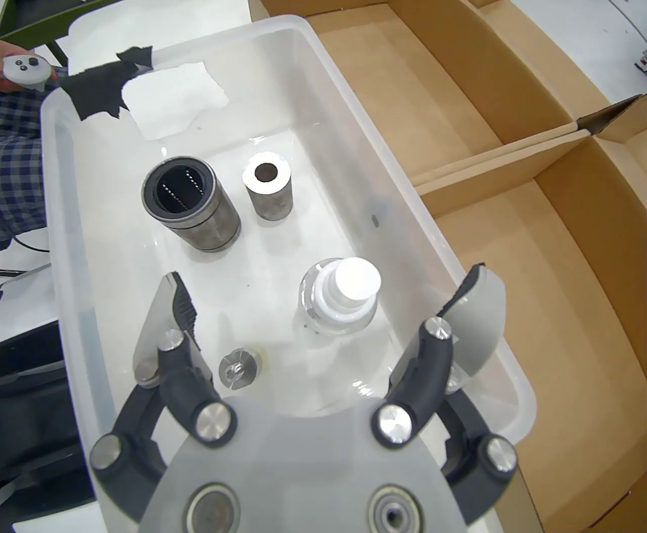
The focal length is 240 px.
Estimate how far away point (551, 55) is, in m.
0.330
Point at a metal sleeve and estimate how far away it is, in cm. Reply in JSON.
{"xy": [268, 192], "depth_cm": 18.4}
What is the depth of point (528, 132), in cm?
23.0
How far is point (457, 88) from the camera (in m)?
0.281
